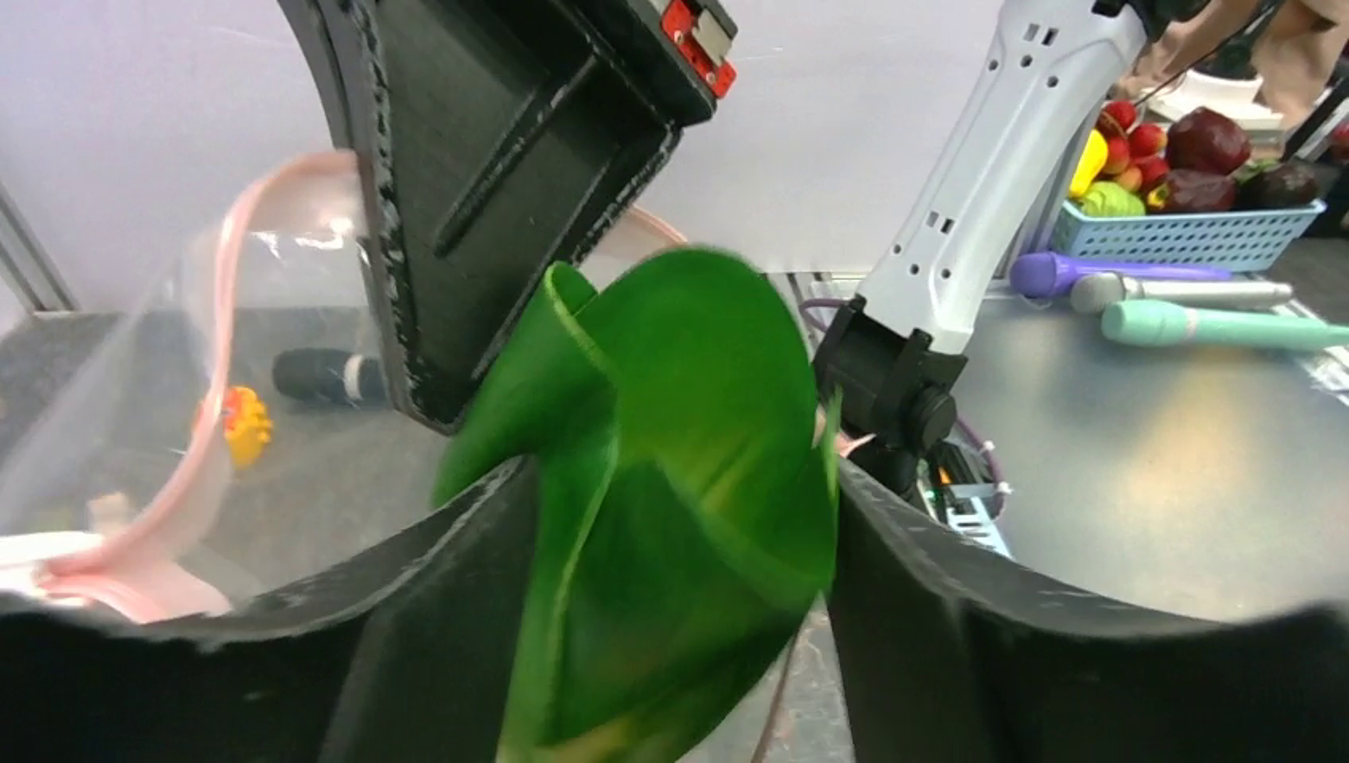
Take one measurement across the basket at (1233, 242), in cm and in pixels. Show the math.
Physical span ≈ 27.3 cm
Opposite edges: (1052, 237), (1298, 235)
Apparent span = √((1298 - 1052)² + (237 - 235)²) = 246 px
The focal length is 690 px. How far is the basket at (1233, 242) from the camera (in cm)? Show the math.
Depth = focal length × physical span / apparent span = 690 × 27.3 / 246 = 76.6 cm
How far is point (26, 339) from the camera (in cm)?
63.1
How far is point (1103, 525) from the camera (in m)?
0.493
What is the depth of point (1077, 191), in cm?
72.6
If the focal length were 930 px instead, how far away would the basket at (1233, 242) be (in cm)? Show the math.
Depth = focal length × physical span / apparent span = 930 × 27.3 / 246 = 103.2 cm
